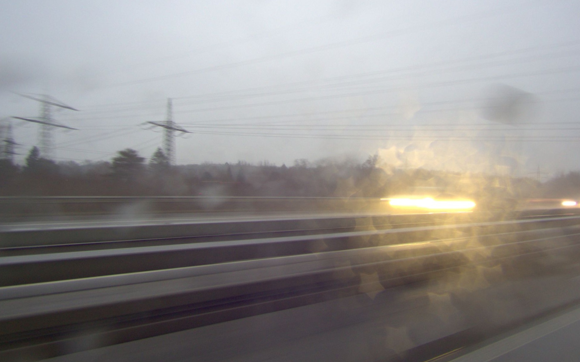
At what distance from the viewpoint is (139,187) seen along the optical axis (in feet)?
61.4

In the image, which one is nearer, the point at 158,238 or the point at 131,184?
the point at 158,238

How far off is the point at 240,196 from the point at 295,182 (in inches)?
288

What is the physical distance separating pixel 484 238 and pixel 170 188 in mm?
16758

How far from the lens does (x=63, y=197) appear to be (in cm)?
1409

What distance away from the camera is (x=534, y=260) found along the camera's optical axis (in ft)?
19.9

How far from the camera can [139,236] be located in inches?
142

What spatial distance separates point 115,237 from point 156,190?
1700 centimetres

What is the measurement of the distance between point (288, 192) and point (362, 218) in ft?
59.5

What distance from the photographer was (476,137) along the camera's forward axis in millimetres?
5889

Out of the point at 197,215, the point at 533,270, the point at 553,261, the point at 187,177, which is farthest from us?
the point at 187,177

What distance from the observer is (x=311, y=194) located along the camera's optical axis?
67.8ft

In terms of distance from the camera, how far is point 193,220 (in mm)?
3881

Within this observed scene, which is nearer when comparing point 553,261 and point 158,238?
point 158,238

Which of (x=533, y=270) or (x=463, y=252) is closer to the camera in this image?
(x=463, y=252)

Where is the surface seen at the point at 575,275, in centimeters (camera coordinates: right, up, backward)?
(492, -156, -540)

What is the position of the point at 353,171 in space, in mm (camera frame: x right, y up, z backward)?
(5648, 762, -28285)

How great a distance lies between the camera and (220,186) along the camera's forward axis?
68.1ft

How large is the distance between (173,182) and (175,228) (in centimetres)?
1703

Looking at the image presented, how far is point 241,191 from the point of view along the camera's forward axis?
21.4m

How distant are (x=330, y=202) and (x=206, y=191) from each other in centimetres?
965

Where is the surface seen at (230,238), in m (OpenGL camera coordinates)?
(-0.78, -0.73, -4.22)

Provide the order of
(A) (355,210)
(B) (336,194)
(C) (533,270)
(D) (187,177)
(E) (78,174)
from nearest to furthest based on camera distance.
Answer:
(A) (355,210), (C) (533,270), (E) (78,174), (D) (187,177), (B) (336,194)
